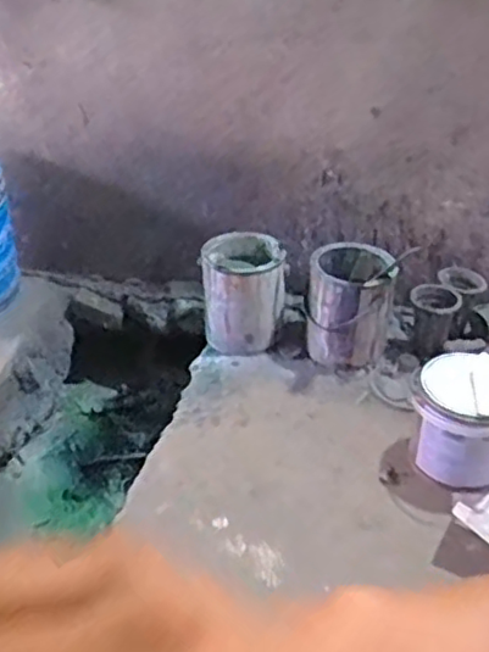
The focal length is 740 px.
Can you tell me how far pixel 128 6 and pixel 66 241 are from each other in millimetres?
545

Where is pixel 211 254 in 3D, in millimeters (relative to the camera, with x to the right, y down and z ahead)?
(-66, -145, 1479)

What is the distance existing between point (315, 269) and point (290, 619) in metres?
1.22

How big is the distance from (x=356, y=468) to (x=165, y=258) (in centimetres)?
71.2

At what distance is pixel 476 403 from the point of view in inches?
43.90

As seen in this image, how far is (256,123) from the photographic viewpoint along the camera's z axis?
1.48m

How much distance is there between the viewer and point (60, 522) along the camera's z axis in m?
1.40

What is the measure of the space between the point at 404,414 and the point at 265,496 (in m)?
0.33

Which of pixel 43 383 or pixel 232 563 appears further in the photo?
pixel 43 383

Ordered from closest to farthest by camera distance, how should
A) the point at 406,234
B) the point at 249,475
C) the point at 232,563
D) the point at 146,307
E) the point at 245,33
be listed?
the point at 232,563, the point at 249,475, the point at 245,33, the point at 406,234, the point at 146,307

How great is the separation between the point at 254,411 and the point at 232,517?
0.798 feet

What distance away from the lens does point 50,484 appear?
4.808 ft

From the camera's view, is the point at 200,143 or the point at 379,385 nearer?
the point at 379,385

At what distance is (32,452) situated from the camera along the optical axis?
155.7 centimetres

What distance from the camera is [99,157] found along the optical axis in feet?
5.24

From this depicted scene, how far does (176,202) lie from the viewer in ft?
5.34

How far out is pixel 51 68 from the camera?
1.51 meters

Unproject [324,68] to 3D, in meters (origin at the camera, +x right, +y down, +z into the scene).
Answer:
(0.153, -0.489, 1.382)

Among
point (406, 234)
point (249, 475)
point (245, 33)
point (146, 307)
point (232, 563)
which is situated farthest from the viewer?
point (146, 307)

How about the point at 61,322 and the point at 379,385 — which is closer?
the point at 379,385

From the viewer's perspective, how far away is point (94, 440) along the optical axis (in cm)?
155.9

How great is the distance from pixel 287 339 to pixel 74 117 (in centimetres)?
66.6

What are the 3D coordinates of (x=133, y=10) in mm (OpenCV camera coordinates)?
(-215, -611, 1401)
